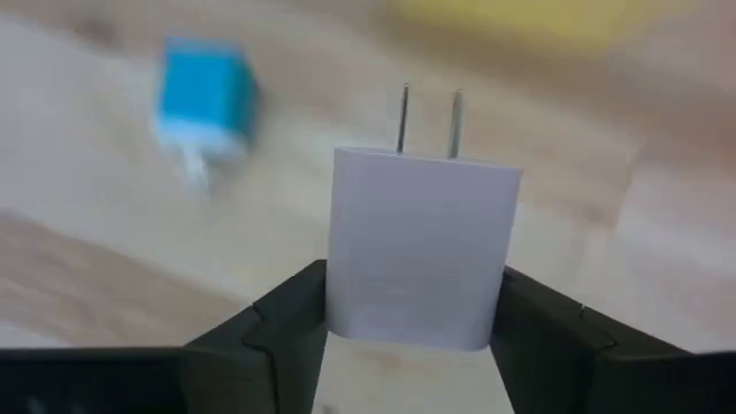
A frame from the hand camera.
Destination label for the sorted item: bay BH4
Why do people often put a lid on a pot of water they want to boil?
The lid keeps heat in, so the water boils sooner.

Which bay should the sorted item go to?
Bay BH4

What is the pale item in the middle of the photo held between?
It is held between the two black fingers of the gripper.

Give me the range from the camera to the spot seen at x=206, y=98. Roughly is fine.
Roughly 147 millimeters from the viewpoint.

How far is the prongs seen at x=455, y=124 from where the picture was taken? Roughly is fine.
Around 180 millimeters.

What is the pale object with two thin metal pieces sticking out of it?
It is a plug-in power adapter.

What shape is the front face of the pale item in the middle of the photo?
Roughly square, with rounded corners

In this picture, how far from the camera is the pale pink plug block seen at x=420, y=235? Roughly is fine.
Maybe 82 millimeters.

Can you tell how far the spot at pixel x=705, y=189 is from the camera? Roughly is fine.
Around 177 millimeters.

